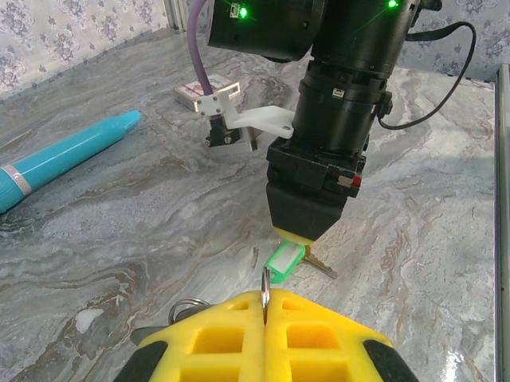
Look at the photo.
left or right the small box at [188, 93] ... Left.
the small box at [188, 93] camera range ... 47.3cm.
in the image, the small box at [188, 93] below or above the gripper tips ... Above.
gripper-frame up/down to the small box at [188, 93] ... Up 0.2cm.
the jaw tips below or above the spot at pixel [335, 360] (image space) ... Above.
